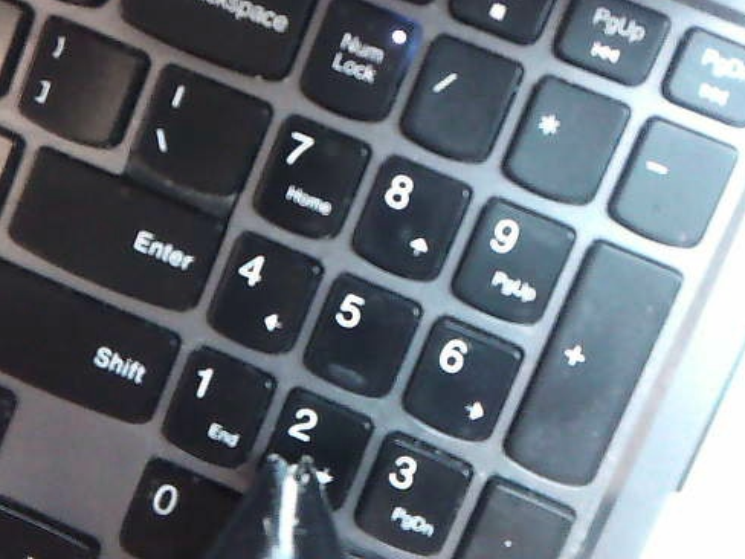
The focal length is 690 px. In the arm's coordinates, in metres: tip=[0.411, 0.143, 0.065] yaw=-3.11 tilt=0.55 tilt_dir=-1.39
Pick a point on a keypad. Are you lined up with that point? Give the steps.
Keypad: at (356, 223)
Where the gripper would land: (295, 437)
Error right in the image ≈ 0.009 m
Error up in the image ≈ 0.033 m
Image right, in the arm's axes = (cos(yaw), sin(yaw)) = (cos(-3.11), sin(-3.11)) = (-1.000, -0.032)
Image up, in the arm's axes = (-sin(yaw), cos(yaw)) = (0.032, -1.000)
Move = error right × image right + error up × image up = 0.009 × (-1.000, -0.032) + 0.033 × (0.032, -1.000) = (-0.008, -0.033) m
Goal = tip + move = (0.411, 0.143) + (-0.008, -0.033) = (0.403, 0.110) m
Distance to move = √((-0.008)² + (-0.033)²) = 0.034 m
Lined up (within 0.02 m)? 0.034 ≥ 0.02, so no
